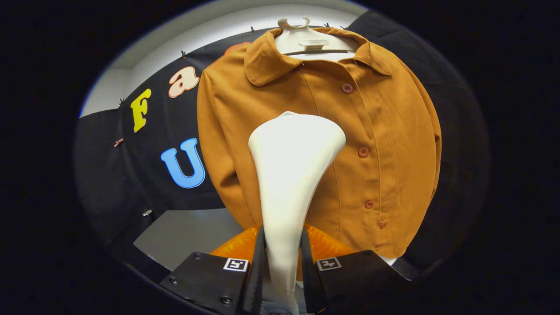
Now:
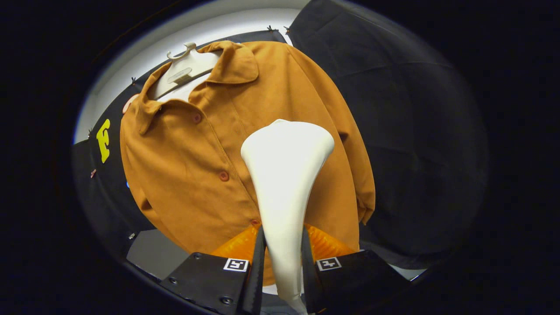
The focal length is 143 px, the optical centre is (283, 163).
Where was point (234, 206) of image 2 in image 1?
[361, 184]
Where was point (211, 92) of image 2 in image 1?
[361, 70]
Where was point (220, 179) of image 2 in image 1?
[359, 154]
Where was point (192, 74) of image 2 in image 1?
[324, 47]
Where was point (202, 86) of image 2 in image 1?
[349, 62]
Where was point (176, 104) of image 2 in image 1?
[324, 66]
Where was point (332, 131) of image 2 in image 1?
[431, 132]
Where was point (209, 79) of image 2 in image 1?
[358, 59]
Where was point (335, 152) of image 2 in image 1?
[431, 148]
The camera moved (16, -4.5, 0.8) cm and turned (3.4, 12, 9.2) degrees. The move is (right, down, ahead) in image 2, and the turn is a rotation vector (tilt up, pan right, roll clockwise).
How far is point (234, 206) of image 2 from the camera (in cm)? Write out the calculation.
In image 1: (361, 184)
Lens distortion: too large to triangulate
Depth ≈ 20.7 cm
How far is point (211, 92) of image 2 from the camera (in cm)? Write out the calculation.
In image 1: (361, 70)
Lens distortion: too large to triangulate
Depth ≈ 16.4 cm
